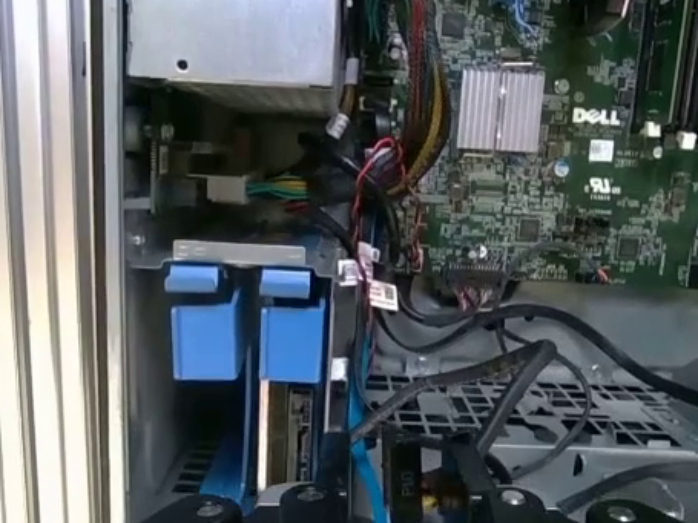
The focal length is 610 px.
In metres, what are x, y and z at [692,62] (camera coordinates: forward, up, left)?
(0.310, 0.102, -0.175)

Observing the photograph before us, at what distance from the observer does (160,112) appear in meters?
0.210

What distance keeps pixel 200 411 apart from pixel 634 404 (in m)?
0.237

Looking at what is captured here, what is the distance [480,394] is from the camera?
33.1 centimetres

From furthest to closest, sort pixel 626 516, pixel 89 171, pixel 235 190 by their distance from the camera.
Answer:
pixel 89 171, pixel 235 190, pixel 626 516

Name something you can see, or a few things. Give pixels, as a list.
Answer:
- black wire plug (405, 477)

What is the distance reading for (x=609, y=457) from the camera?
275 mm

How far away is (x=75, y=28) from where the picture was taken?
33.4 centimetres

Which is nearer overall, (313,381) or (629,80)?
(313,381)

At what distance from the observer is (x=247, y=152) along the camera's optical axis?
324mm

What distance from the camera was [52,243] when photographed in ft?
1.149

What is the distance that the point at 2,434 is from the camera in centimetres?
36.6

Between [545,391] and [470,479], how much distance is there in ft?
0.755

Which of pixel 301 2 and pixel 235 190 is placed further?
pixel 235 190

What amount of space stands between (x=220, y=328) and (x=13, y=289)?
8.43 inches

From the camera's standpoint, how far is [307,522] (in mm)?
106

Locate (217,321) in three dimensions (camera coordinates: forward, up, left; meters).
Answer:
(0.203, -0.020, 0.044)

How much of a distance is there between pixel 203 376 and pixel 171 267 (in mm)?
38
